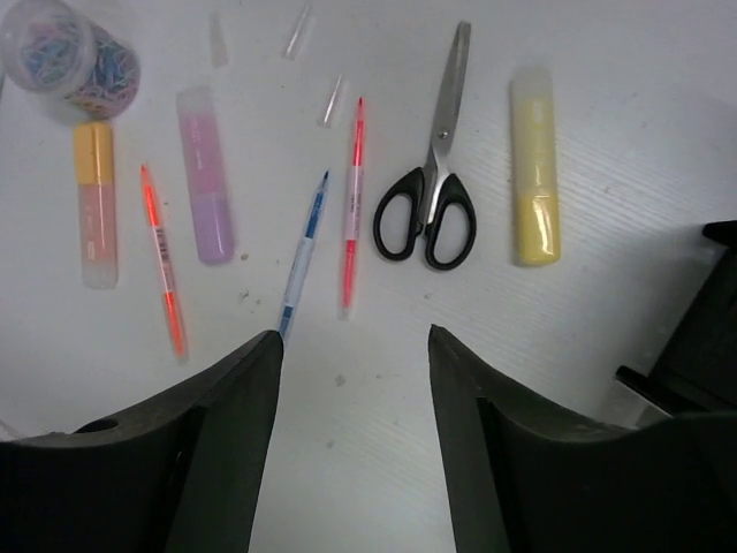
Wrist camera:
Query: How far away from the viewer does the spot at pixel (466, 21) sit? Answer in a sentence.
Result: The distance from the camera to the spot at pixel (466, 21) is 11.3 inches.
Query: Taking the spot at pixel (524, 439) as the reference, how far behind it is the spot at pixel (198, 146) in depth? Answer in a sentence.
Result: From the camera, the spot at pixel (198, 146) is more distant than the spot at pixel (524, 439) by 9.5 inches.
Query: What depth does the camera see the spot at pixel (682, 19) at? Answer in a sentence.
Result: The range from the camera to the spot at pixel (682, 19) is 10.6 inches.
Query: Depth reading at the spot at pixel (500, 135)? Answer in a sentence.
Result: The spot at pixel (500, 135) lies at roughly 11.3 inches from the camera.
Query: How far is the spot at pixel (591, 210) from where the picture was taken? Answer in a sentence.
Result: Measured from the camera, the spot at pixel (591, 210) is 11.1 inches away.
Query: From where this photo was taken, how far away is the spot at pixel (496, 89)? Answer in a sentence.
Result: Measured from the camera, the spot at pixel (496, 89) is 11.3 inches away.
